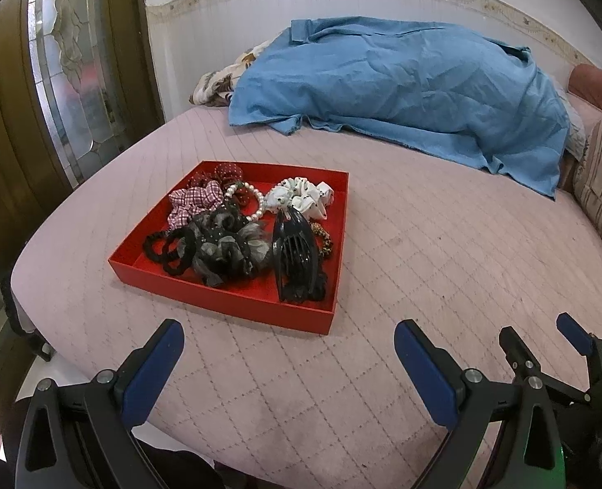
What depth would a depth sensor at the camera report for the spot at pixel x=394, y=392?
A) 17.1 centimeters
B) 33.3 centimeters
Answer: A)
Can you estimate how far the spot at pixel x=239, y=53 is from the spot at pixel x=375, y=279?
A) 107.3 centimeters
B) 408.5 centimeters
C) 209.4 centimeters
Answer: A)
Of the spot at pixel x=239, y=53 and the spot at pixel x=151, y=268, which sits deeper in the scene?
A) the spot at pixel x=239, y=53
B) the spot at pixel x=151, y=268
Answer: A)
From the camera, how far is the spot at pixel x=445, y=303?
A) 5.0 centimeters
B) 23.5 centimeters
C) 10.9 centimeters
Answer: B)
The spot at pixel x=375, y=279 vs the spot at pixel x=347, y=360: is the first one nearer the camera?
A) No
B) Yes
Answer: A)
Let me know the depth of the spot at pixel x=98, y=249.
A) 9.4 centimeters
B) 5.4 centimeters
C) 16.4 centimeters
D) 28.5 centimeters
Answer: D)
dist the spot at pixel x=394, y=392 to the spot at pixel x=347, y=360?
A) 4.9 centimeters
B) 9.9 centimeters
Answer: A)
